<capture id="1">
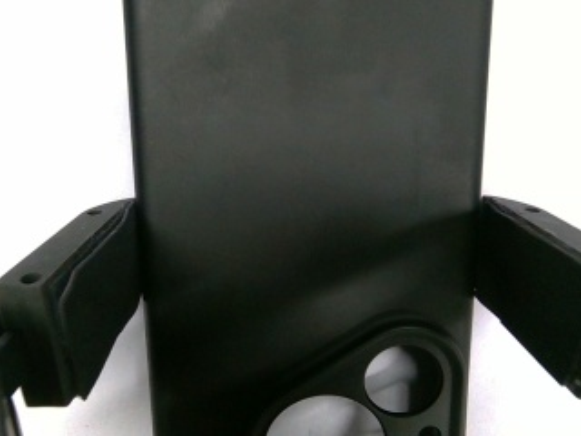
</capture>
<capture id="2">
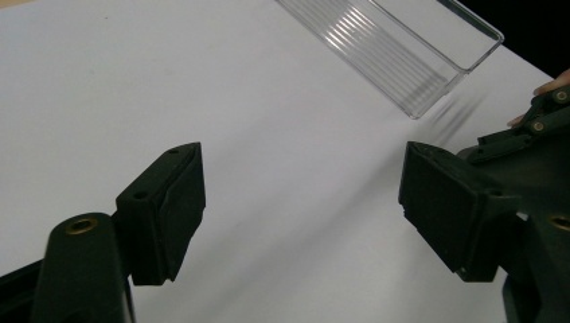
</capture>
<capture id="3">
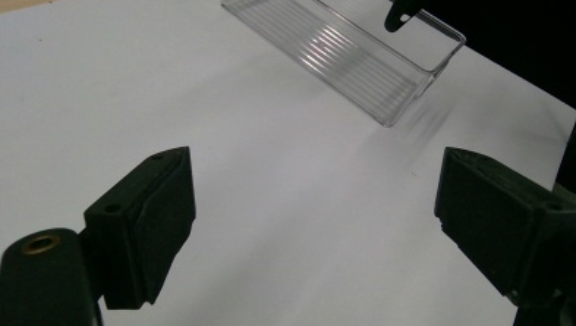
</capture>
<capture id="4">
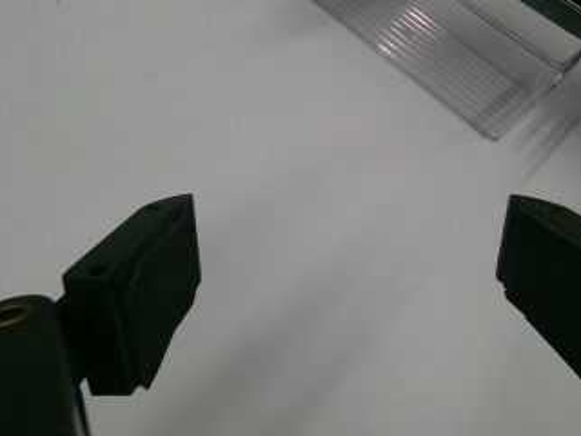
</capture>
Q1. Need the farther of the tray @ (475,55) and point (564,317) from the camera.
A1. The tray @ (475,55)

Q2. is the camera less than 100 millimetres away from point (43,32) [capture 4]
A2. No

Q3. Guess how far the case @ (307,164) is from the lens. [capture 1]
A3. 81 millimetres

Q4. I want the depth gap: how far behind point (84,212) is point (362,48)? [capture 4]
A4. 119 millimetres

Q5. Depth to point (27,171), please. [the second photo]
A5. 207 millimetres

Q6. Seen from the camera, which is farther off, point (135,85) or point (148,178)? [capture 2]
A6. Point (135,85)

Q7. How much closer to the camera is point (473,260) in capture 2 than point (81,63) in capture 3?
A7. 212 millimetres

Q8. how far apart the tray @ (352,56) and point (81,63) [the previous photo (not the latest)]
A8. 280 millimetres

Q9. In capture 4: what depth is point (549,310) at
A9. 81 millimetres

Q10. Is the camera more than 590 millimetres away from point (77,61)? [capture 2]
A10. No

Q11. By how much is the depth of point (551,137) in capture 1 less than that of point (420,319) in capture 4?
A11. 113 millimetres

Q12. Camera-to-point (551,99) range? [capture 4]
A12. 341 millimetres

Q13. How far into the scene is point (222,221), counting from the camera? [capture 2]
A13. 220 millimetres

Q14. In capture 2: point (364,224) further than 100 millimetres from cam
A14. Yes

